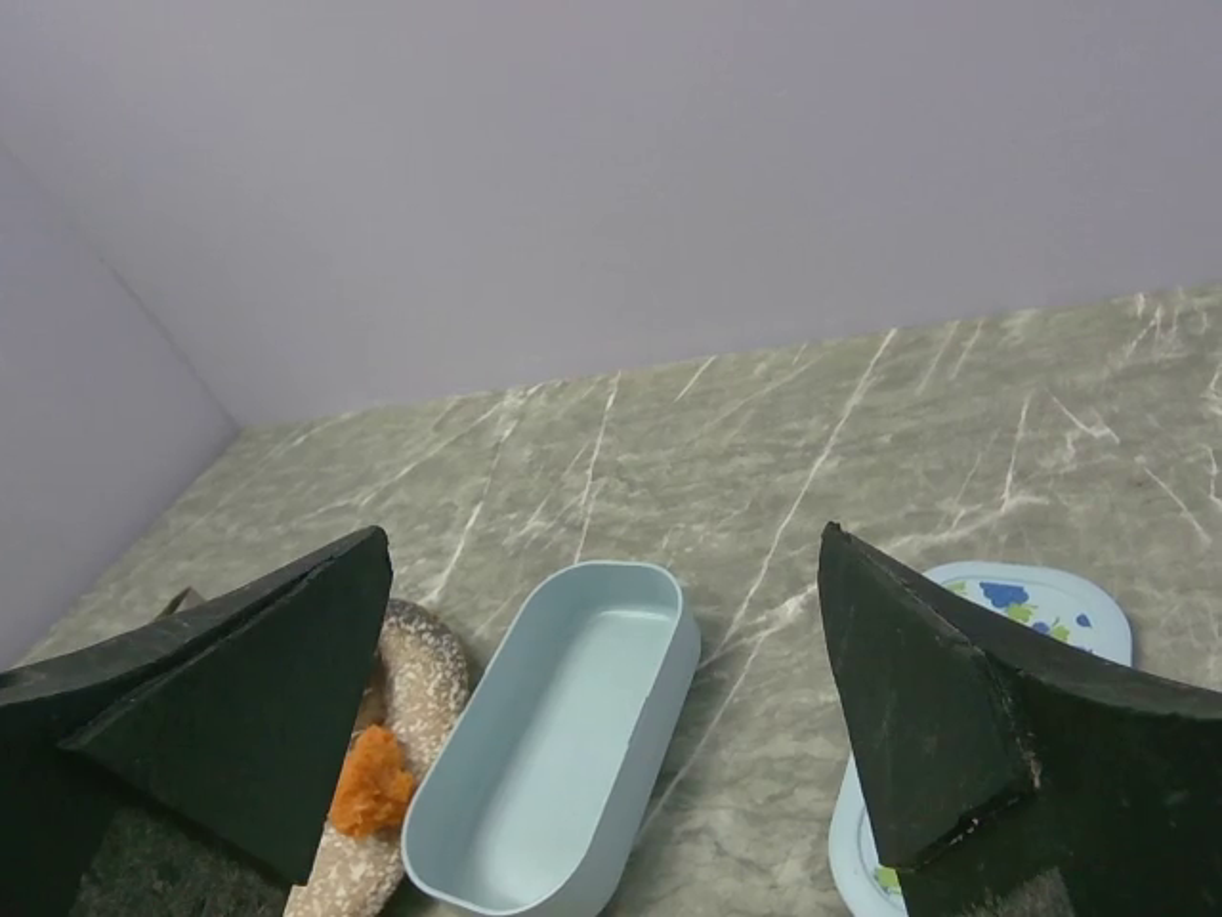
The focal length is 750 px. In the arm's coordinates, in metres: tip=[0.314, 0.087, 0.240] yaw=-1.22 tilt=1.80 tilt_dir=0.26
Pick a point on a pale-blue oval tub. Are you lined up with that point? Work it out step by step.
Pale-blue oval tub: pixel (524, 816)
Going straight down, the gripper lands: below the image
Offset right in the image ≈ -0.144 m
Offset up in the image ≈ 0.088 m
Image right, in the arm's axes = (cos(yaw), sin(yaw)) = (cos(-1.22), sin(-1.22)) = (0.344, -0.939)
Image up, in the arm's axes = (-sin(yaw), cos(yaw)) = (0.939, 0.344)
Move = offset right × image right + offset up × image up = -0.144 × (0.344, -0.939) + 0.088 × (0.939, 0.344) = (0.033, 0.165) m
Goal = tip + move = (0.314, 0.087) + (0.033, 0.165) = (0.347, 0.252) m
Distance to move = √(0.033² + 0.165²) = 0.168 m
Lined up (within 0.02 m)? 0.168 ≥ 0.02, so no
